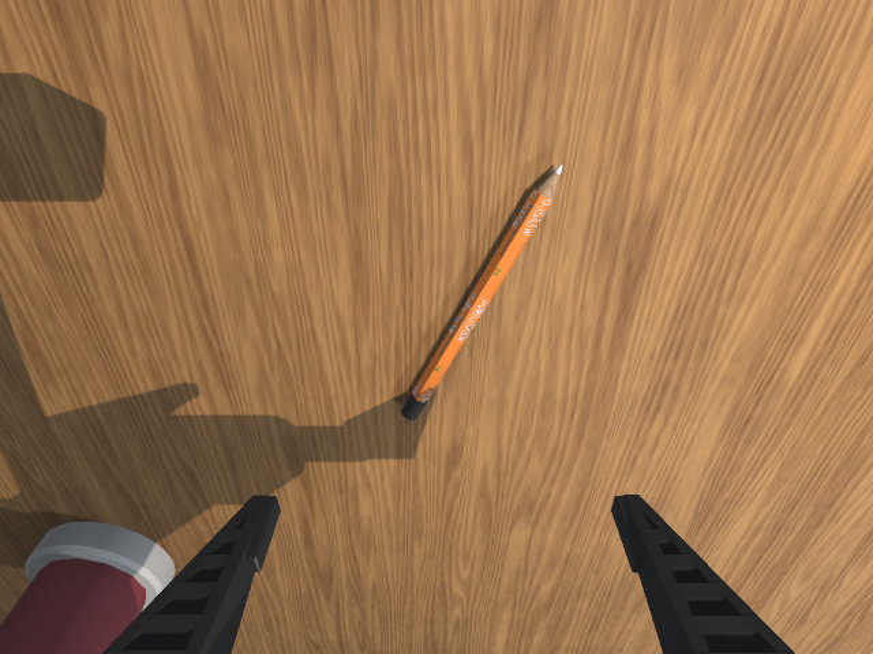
am I lined up on the pencil to within 1cm
True or false?
=> False.
What is the forward (approach-axis) distance from the jaw tips to the pencil (cm)? Roughly is fine.
=> 10
Give me the fingertip distance to the spot at (283, 97). Give it in cm. Roughly is fine.
=> 15
Camera distance of the spot at (472, 429) (cm)? Roughly is fine.
=> 27
Is the gripper pointing at the spot at (472, 429) tightly enough, meaning within 4cm? True or false?
=> False.
